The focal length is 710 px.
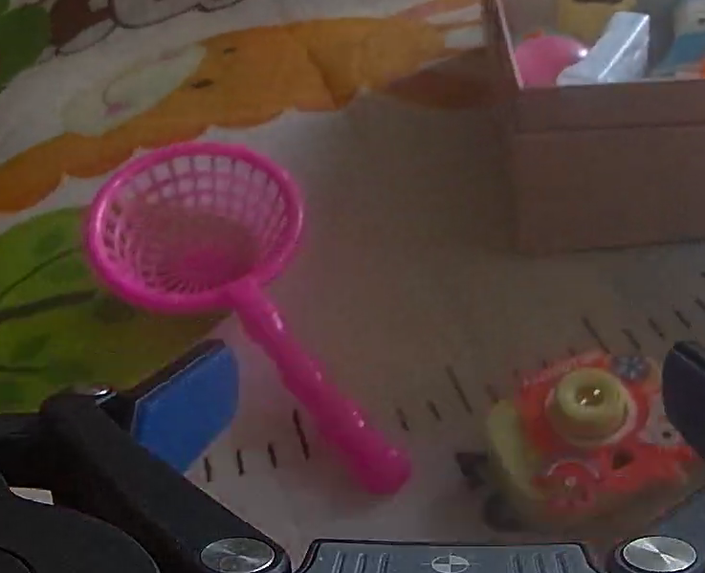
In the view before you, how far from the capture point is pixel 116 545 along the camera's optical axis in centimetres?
6.7

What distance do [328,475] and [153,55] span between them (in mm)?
408

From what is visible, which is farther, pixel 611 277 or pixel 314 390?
pixel 611 277

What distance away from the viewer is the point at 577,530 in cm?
17.6

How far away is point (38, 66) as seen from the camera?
61.0 centimetres

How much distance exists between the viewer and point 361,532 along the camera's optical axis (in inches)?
7.41

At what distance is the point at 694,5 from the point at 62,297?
326 millimetres

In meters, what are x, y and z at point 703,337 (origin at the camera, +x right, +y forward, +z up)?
(0.114, 0.216, -0.020)

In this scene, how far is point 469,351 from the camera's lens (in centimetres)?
23.1

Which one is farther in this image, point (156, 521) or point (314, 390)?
point (314, 390)

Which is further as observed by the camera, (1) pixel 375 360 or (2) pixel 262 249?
(2) pixel 262 249

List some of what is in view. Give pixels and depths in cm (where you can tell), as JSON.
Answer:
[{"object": "mat", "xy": [637, 290], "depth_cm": 23.7}, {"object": "pink toy net", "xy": [197, 232]}]

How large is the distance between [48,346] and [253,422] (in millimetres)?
97

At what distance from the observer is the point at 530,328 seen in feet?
0.768

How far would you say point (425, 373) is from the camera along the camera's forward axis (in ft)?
0.746

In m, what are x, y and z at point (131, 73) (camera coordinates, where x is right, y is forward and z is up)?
(-0.154, 0.459, 0.140)

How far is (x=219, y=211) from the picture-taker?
286 mm

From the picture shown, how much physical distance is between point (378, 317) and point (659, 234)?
10.7 cm
